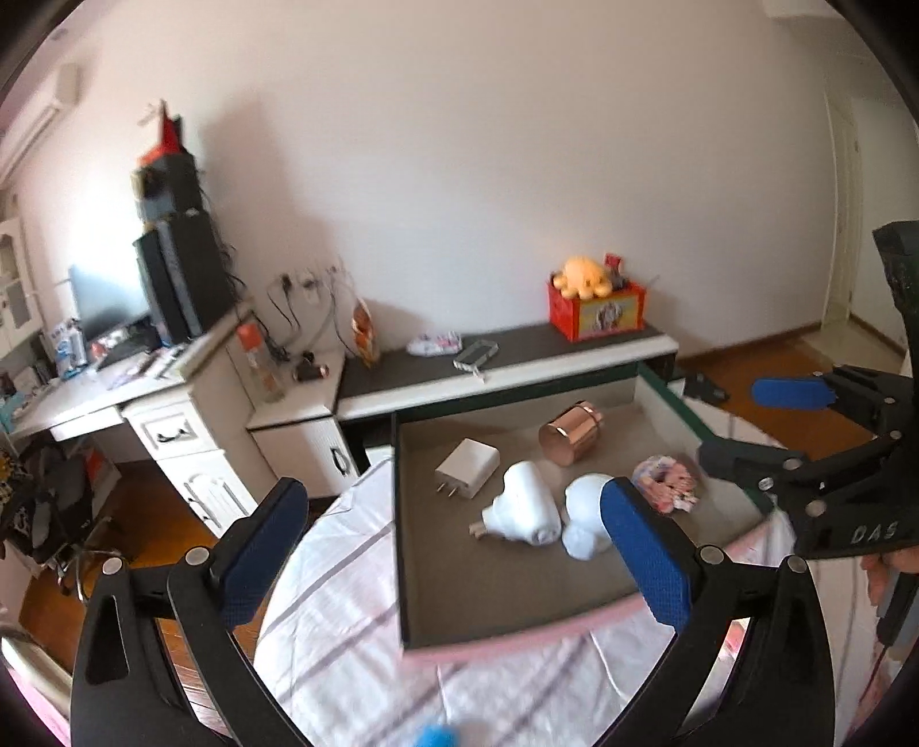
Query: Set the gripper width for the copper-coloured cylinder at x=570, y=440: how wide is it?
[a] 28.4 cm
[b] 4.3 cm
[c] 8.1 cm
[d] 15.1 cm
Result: [b] 4.3 cm
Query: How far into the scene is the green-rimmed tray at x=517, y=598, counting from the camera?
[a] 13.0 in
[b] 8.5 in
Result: [b] 8.5 in
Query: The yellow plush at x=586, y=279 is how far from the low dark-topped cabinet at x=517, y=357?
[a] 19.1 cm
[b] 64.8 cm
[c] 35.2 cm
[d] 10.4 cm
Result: [c] 35.2 cm
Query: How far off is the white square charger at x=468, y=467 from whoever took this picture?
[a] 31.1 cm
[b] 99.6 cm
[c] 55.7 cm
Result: [a] 31.1 cm
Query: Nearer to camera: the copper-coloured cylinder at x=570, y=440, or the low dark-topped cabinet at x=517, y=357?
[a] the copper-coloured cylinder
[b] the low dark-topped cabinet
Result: [a] the copper-coloured cylinder
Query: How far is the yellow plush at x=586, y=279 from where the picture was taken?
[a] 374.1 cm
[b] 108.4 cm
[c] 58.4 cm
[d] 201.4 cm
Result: [b] 108.4 cm
